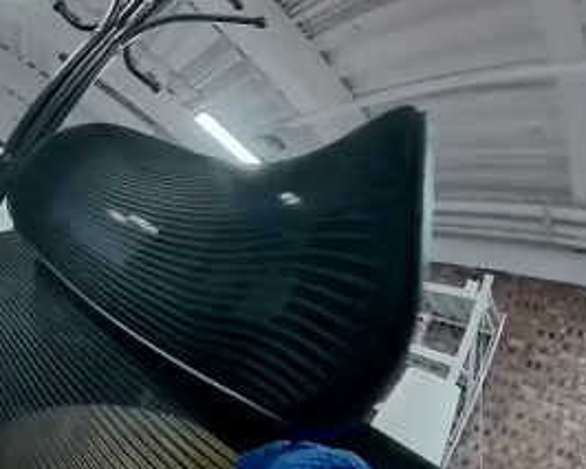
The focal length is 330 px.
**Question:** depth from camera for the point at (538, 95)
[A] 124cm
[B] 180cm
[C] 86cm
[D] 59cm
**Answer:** [B]

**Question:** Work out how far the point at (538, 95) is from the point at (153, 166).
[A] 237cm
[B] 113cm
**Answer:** [A]

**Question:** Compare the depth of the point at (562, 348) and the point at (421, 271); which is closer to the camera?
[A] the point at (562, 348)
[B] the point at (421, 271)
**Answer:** [B]

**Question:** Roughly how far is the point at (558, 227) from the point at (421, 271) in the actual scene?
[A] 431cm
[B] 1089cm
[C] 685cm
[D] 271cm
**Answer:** [D]

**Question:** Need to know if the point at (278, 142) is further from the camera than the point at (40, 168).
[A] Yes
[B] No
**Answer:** [A]

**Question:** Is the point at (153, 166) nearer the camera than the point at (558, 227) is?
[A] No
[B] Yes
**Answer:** [B]

